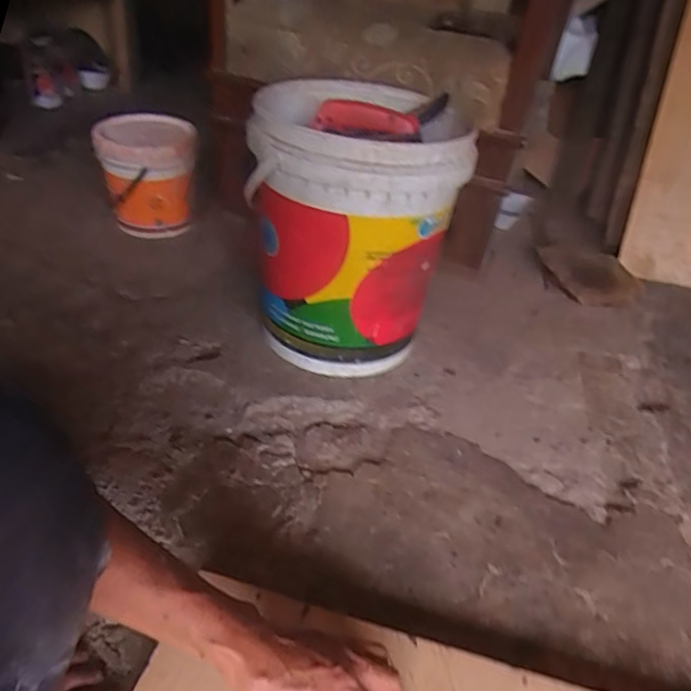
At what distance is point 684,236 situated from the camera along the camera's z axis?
1181 millimetres

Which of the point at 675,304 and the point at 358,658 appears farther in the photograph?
the point at 675,304

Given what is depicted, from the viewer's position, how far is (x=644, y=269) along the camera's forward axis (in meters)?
1.228

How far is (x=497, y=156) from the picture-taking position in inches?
43.04

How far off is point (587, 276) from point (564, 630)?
2.601 ft

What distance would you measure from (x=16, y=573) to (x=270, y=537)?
47.6cm

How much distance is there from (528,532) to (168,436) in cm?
47.4

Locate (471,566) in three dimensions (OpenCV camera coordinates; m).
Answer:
(0.143, 0.252, 0.620)

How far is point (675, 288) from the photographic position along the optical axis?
117.5 centimetres

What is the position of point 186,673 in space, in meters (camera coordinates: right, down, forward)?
(-0.133, 0.275, 0.453)

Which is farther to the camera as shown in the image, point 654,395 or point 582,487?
point 654,395

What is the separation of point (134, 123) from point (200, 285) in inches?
13.62

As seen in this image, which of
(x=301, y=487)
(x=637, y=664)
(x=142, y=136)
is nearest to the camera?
(x=637, y=664)

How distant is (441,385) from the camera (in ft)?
2.892

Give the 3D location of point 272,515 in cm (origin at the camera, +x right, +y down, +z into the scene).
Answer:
(-8.8, 20.3, 65.2)

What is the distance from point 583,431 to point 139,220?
90.8 centimetres

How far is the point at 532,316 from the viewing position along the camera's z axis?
1.070m

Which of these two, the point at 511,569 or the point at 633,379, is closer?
the point at 511,569

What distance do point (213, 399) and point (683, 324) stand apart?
908 mm

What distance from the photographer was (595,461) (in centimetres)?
78.4

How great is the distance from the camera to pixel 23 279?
96.1cm

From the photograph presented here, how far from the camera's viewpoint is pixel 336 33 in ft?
3.372

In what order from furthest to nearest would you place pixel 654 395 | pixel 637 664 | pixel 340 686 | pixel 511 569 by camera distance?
pixel 654 395 → pixel 511 569 → pixel 637 664 → pixel 340 686
